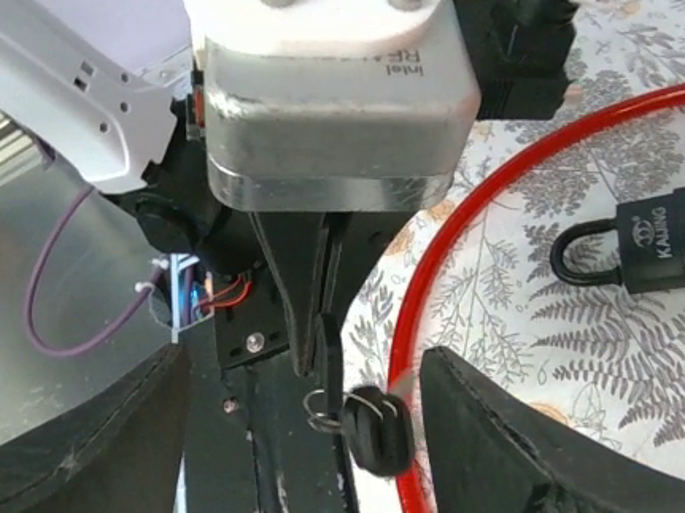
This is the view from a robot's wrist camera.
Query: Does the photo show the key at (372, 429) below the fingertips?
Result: yes
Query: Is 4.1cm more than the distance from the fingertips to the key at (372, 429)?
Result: no
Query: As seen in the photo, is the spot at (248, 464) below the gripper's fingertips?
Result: yes
